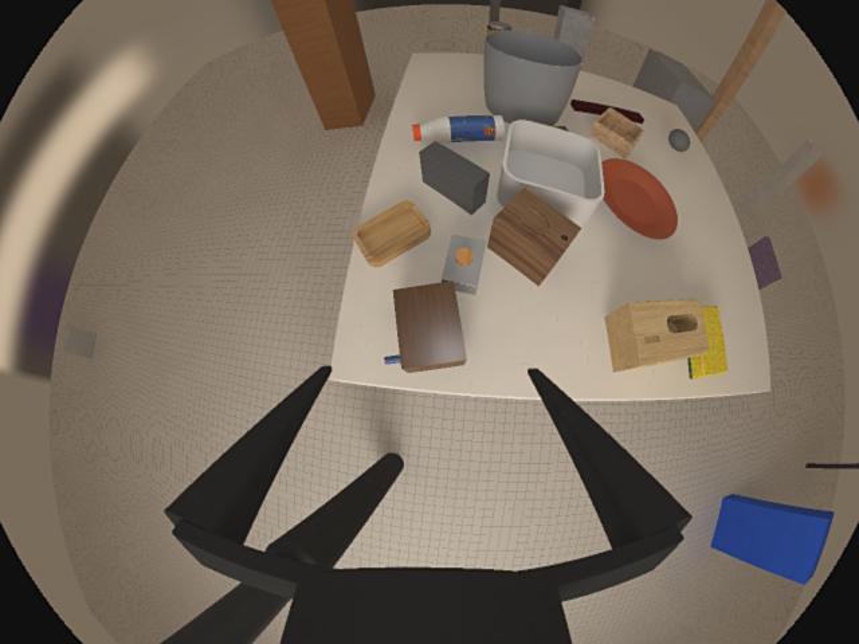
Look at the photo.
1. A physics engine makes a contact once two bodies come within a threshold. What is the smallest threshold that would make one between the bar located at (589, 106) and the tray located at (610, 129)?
1.6 centimetres
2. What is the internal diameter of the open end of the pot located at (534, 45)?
17.2 centimetres
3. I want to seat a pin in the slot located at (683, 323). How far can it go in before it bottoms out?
4.5 centimetres
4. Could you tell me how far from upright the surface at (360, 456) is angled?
90°
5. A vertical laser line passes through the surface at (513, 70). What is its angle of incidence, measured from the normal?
89°
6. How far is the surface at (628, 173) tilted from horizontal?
22°
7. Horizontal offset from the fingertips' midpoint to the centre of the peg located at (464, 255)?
15.6 centimetres
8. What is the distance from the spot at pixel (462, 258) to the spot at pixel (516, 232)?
7.2 centimetres
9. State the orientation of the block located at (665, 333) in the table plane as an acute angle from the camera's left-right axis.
3°
